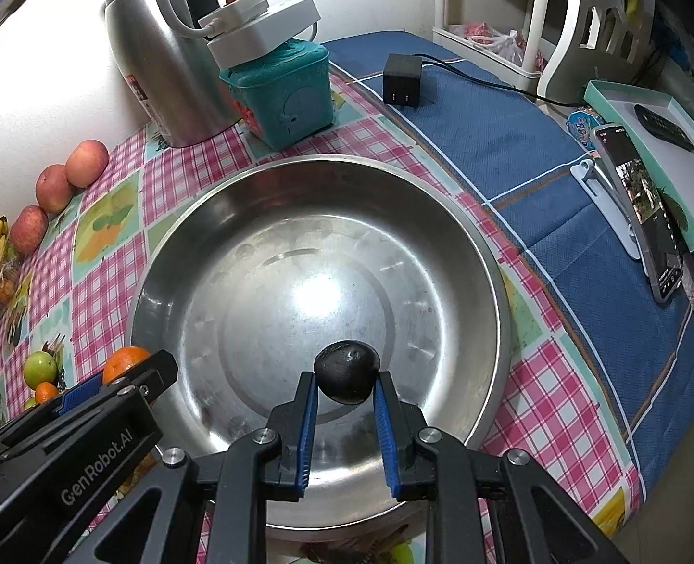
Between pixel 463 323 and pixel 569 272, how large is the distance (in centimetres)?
10.7

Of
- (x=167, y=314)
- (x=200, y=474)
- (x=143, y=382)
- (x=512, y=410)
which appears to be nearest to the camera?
(x=200, y=474)

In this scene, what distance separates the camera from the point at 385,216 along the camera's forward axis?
19.9 centimetres

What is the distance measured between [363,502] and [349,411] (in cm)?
5.4

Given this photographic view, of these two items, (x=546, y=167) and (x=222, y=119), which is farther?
(x=222, y=119)

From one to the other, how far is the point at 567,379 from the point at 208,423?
0.765 ft

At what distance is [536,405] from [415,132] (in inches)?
9.60

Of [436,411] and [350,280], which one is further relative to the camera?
[350,280]

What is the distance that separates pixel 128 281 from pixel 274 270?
5.76 inches

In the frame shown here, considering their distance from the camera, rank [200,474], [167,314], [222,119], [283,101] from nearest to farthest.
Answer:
[200,474] < [167,314] < [283,101] < [222,119]

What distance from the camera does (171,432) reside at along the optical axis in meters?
0.139

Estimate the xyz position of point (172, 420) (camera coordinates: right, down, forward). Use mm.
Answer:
(-109, 84, 146)

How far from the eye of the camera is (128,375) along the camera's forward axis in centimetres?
10.0

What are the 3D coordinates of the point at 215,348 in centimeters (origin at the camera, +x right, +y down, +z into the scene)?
(-8.8, 4.3, 18.0)

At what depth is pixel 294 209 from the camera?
0.214 meters

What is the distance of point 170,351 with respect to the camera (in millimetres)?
174

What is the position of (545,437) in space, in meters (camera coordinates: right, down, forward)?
(0.120, 0.090, 0.129)

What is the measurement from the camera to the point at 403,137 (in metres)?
0.244

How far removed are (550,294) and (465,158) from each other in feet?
0.440

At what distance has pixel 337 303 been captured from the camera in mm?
185

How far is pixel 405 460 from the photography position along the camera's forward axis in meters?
0.064

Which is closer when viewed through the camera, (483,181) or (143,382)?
(143,382)

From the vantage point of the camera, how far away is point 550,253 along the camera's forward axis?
18.4cm
